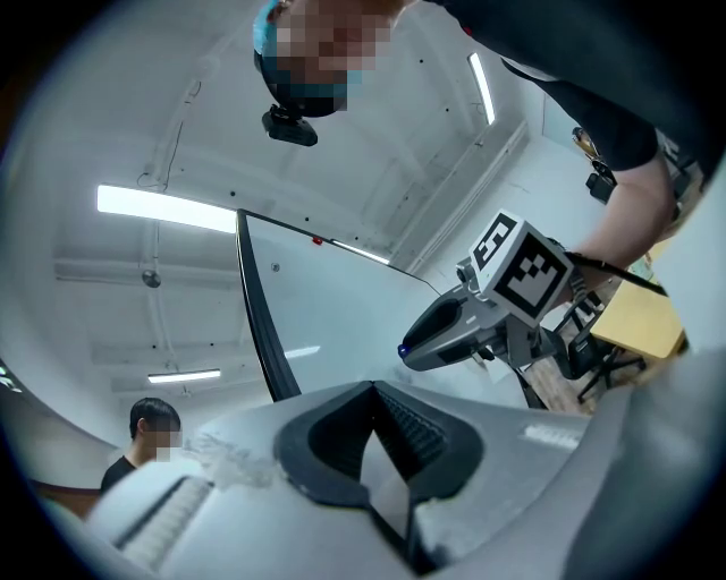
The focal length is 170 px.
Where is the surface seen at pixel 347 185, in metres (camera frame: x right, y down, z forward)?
(-0.305, -1.675, 2.377)

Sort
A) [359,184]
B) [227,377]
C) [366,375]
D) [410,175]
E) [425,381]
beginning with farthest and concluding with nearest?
[227,377]
[410,175]
[359,184]
[425,381]
[366,375]

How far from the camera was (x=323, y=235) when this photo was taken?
2.76 m

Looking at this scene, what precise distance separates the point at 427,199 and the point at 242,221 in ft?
13.19

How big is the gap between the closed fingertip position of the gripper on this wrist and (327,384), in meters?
0.07

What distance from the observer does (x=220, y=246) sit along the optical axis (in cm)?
188.0

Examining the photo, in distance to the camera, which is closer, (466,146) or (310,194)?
(310,194)

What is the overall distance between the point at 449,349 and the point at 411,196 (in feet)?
12.22

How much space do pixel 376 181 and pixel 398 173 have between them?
19.51 inches

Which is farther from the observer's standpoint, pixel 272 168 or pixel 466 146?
pixel 466 146

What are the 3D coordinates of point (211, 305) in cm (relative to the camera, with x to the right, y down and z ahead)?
(-255.6, 19.6, 223.9)

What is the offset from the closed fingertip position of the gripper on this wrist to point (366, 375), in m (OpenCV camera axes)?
(-0.009, 0.041, 0.075)

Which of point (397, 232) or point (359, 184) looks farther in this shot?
point (397, 232)

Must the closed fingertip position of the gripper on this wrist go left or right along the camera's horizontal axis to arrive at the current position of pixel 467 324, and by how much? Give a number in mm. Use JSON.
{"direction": "right", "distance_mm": 89}

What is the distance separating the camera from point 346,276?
1.281 feet

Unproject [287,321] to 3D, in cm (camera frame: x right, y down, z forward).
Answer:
(-8.8, 3.1, 17.8)

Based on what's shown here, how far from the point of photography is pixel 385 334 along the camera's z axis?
286 millimetres

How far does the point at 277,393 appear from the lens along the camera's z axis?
0.370 ft

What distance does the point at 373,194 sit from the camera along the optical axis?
2.73 m

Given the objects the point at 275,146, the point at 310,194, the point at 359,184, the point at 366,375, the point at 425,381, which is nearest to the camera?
the point at 366,375

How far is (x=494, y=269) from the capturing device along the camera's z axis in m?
0.11

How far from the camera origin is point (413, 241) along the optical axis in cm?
368.8

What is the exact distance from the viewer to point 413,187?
3.04 meters

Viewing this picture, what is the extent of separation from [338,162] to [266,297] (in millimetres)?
2659

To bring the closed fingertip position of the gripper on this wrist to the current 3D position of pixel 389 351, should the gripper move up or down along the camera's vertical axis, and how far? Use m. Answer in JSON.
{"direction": "down", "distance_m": 0.036}

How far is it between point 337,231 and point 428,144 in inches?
93.02

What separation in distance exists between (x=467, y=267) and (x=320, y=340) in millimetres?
181
